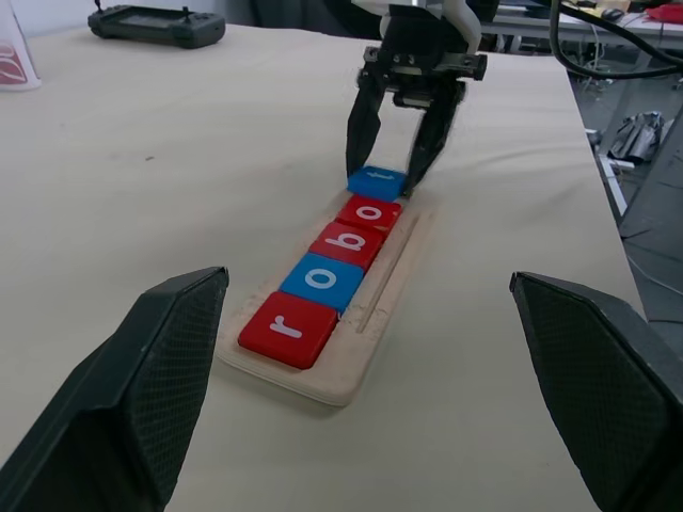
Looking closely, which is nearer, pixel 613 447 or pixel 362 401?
pixel 613 447

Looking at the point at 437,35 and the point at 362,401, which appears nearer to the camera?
the point at 362,401

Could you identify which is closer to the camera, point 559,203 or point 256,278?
point 256,278

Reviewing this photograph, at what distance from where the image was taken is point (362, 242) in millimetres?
237

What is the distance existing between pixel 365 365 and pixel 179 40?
23.61 inches

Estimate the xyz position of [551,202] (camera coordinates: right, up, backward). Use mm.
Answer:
(156, 42, -312)

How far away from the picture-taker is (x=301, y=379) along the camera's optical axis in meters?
0.173

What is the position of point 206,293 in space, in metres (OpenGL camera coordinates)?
(-0.029, -0.008, -0.089)

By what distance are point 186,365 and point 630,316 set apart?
0.078 meters

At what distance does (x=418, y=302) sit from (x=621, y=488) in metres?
0.158

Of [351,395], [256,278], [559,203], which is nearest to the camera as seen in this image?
[351,395]

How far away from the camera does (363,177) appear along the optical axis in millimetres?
290

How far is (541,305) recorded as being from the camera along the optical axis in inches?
3.57

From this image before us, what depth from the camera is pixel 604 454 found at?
0.221 ft

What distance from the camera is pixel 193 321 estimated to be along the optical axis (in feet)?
0.260

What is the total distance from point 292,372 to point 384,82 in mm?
203

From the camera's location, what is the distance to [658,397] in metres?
0.057

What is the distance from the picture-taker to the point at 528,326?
0.311ft

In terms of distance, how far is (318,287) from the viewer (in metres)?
0.204

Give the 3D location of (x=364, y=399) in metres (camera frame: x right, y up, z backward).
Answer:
(0.009, -0.058, -0.172)

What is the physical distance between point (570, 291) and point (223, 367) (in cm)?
14.5

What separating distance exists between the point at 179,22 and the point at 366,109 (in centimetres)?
46.9

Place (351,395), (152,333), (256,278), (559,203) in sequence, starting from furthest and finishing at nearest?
1. (559,203)
2. (256,278)
3. (351,395)
4. (152,333)
